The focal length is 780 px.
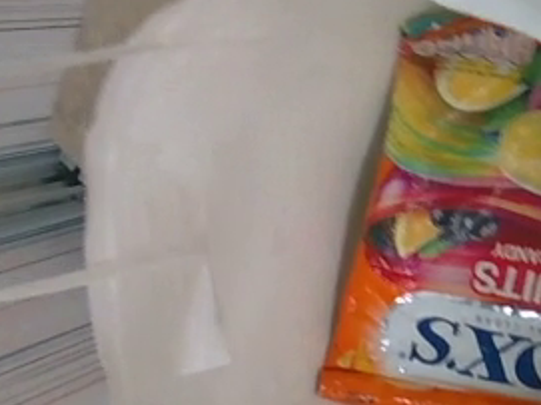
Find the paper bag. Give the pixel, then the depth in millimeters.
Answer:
[202, 158], 247 millimeters

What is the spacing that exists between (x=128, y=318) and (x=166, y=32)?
0.09 m

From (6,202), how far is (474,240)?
0.44 metres

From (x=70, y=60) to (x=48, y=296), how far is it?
0.19m

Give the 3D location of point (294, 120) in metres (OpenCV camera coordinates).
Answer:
(0.007, -0.028, 0.275)

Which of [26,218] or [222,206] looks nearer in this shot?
[222,206]

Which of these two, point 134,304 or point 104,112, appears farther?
point 134,304

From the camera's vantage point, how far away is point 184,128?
23.5cm

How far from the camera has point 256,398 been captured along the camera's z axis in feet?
0.90

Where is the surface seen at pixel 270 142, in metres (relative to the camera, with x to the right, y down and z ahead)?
(-0.001, -0.020, 0.270)

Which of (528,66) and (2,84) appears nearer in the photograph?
(528,66)

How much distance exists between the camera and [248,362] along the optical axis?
27.2cm

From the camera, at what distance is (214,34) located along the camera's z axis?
0.699ft

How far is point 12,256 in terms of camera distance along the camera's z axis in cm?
60.7

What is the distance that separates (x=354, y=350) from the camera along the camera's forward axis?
30.9 cm

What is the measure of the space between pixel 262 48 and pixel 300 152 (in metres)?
0.06

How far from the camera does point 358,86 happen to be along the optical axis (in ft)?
0.95

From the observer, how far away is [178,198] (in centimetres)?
24.3
